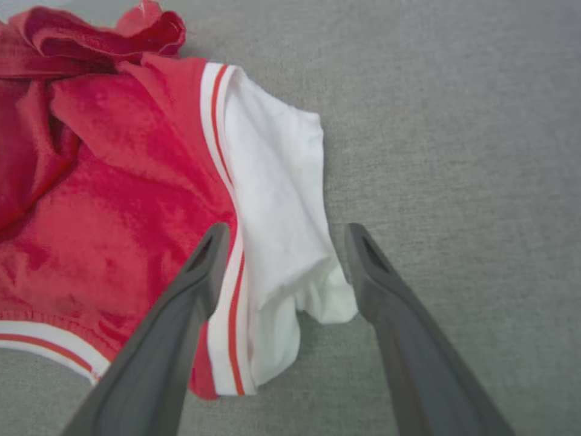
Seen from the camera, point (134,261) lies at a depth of 14 cm.
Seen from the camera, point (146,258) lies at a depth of 14 cm.
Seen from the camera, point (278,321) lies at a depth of 11 cm.
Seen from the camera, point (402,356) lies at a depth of 6 cm.
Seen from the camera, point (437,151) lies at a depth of 15 cm.
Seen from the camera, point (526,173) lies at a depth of 14 cm.
